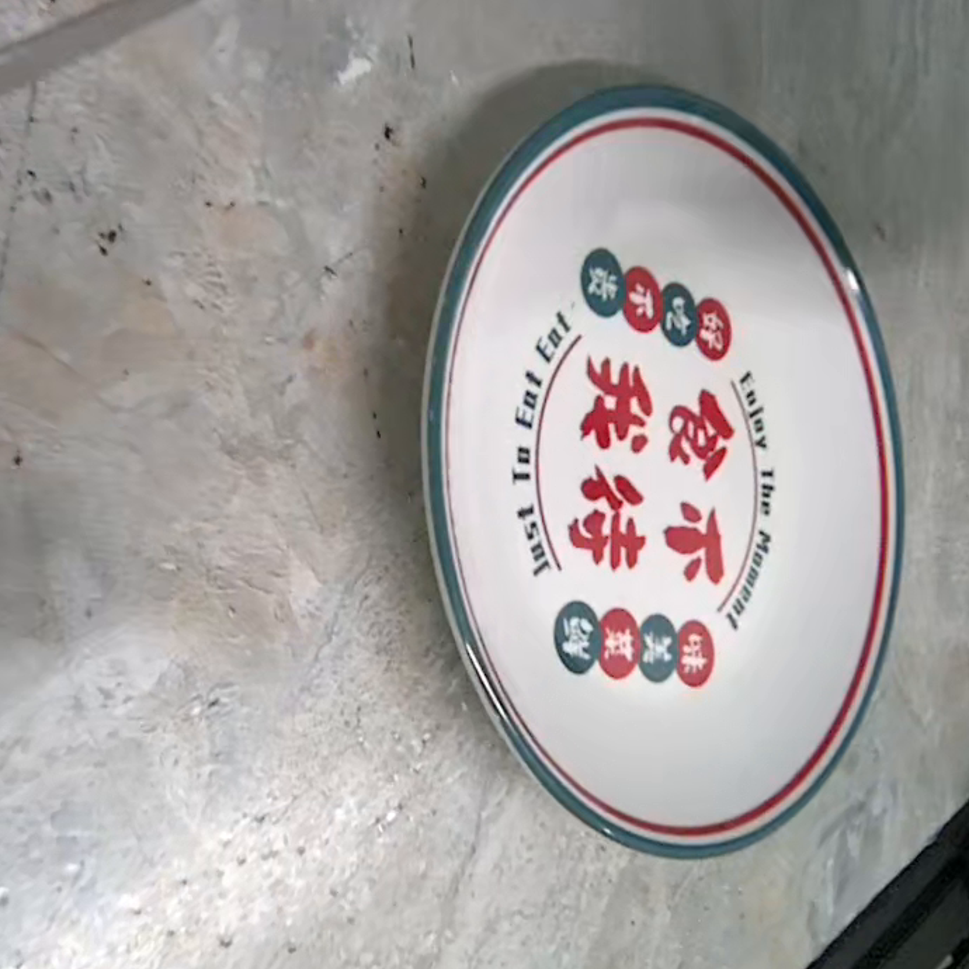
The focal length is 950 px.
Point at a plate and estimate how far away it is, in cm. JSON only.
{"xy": [657, 478], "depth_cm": 28.7}
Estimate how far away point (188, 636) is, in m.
0.203
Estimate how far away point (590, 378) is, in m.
0.274
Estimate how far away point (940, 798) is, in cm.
36.9
